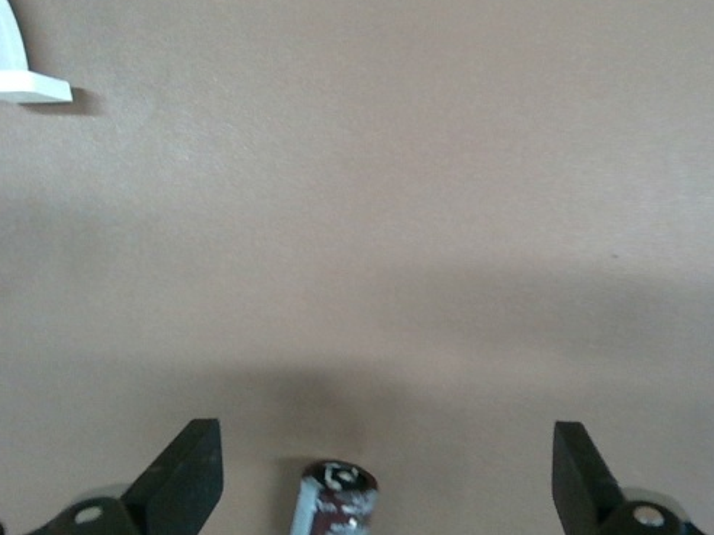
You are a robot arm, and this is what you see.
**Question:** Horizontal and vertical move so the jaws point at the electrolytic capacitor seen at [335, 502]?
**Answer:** left: 21 mm / down: 38 mm

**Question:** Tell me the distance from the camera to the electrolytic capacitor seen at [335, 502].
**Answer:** about 205 mm

